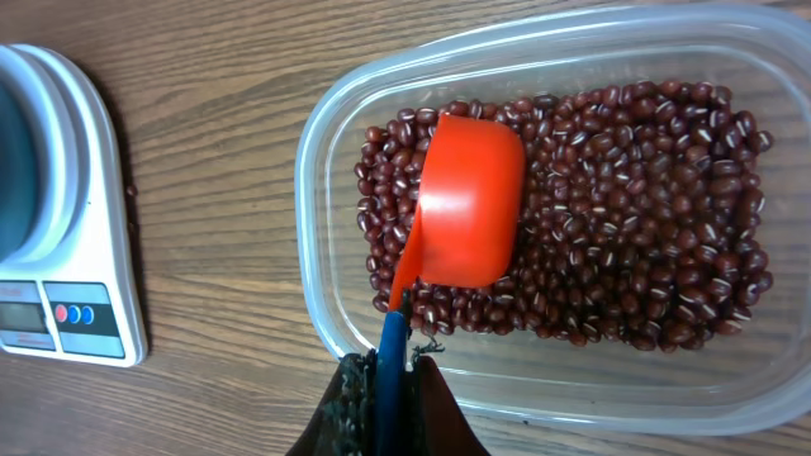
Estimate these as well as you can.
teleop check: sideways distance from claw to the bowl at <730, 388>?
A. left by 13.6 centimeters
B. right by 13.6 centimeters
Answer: B.
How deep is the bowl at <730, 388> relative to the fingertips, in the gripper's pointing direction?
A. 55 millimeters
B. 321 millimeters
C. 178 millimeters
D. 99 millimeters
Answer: A.
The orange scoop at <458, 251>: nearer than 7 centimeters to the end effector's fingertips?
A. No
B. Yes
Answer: B.
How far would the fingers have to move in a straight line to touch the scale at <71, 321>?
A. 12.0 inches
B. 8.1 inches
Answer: A.
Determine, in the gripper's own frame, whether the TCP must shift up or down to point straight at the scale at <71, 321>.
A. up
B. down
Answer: B.
